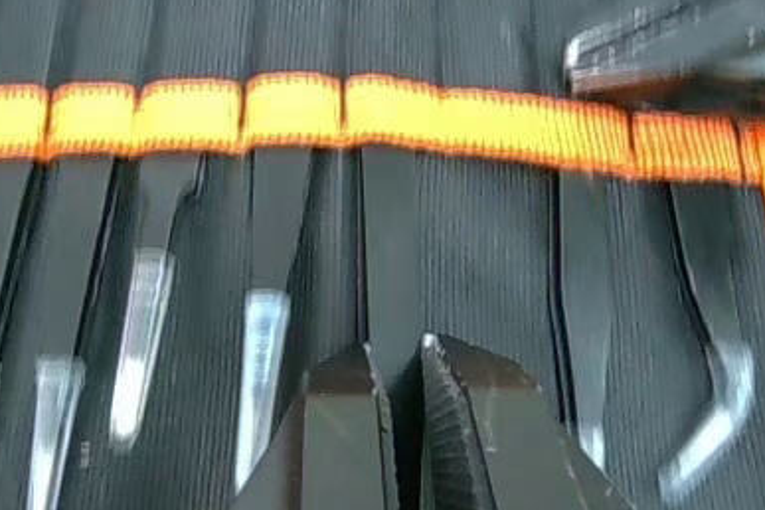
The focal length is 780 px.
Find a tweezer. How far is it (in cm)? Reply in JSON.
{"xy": [169, 180], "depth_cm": 11.5}
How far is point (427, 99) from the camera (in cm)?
11.8
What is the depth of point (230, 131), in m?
0.116
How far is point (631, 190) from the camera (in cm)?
11.8
